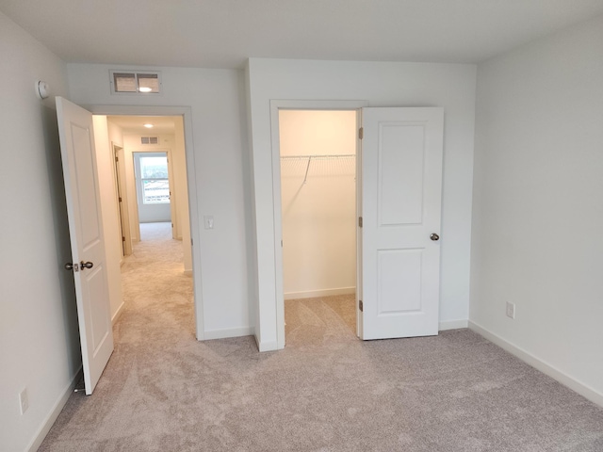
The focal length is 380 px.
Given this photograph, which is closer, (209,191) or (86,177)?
(86,177)

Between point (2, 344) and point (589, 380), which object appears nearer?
point (2, 344)

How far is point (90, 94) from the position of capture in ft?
9.76

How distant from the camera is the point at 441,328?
3.51 m

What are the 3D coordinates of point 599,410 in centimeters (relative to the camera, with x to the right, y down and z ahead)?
(180, 111, 229)

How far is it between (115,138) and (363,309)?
4.72 m

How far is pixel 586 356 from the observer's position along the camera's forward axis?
2420 millimetres

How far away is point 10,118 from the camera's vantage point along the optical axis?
6.55 ft

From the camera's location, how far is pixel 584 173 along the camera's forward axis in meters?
2.37

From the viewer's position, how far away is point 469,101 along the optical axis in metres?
3.29

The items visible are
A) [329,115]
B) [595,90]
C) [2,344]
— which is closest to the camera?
[2,344]

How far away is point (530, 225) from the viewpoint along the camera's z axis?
280cm

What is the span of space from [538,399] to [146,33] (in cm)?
337

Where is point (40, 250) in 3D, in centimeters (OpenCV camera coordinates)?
(-156, 15, 227)

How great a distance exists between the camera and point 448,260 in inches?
136

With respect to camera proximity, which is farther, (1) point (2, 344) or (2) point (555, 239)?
(2) point (555, 239)

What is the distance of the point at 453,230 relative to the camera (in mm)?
3420

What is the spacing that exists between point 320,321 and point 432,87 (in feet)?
7.83

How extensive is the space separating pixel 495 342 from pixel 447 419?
1.27 metres

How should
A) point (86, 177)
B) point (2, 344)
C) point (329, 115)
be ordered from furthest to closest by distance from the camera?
point (329, 115) → point (86, 177) → point (2, 344)

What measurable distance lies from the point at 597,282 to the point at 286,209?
2.85 meters

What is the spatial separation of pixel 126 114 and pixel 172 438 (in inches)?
94.6

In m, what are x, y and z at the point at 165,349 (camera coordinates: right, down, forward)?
(-1.16, 1.05, 3.23)
